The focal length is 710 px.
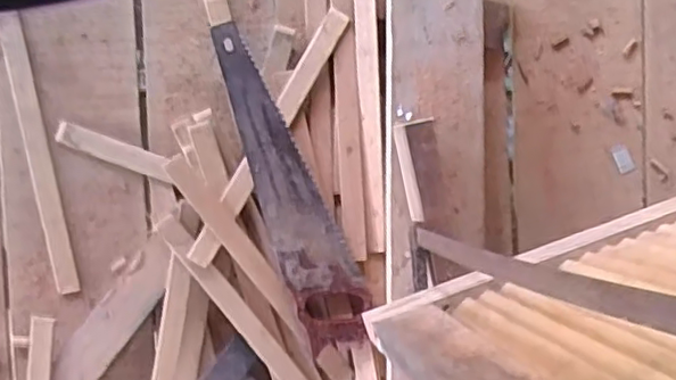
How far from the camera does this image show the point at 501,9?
98.7cm

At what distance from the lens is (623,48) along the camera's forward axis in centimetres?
102.7

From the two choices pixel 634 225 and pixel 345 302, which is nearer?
pixel 634 225

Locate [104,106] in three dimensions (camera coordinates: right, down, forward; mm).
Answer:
(-321, -115, 977)

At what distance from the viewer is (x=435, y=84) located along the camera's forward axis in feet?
2.966

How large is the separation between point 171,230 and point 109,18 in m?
0.303

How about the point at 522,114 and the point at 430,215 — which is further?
the point at 522,114

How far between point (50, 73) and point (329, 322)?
50.8 centimetres

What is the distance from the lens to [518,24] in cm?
101.7

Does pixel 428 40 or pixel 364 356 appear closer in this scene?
pixel 428 40

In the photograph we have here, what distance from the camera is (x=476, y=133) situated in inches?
35.81

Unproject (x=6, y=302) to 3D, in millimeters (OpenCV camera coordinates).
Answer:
(-456, 154, 979)

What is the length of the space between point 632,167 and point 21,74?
868 mm

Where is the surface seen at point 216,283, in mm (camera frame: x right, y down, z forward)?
(-163, 126, 958)

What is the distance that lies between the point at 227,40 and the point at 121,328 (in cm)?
41.4

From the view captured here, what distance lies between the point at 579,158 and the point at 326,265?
403mm

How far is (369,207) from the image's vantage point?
97.7 cm

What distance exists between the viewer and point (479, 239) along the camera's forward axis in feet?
2.968

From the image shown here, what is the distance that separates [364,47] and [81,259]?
0.489 m

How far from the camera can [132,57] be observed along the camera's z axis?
97.5 centimetres

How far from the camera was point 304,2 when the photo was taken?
986 mm
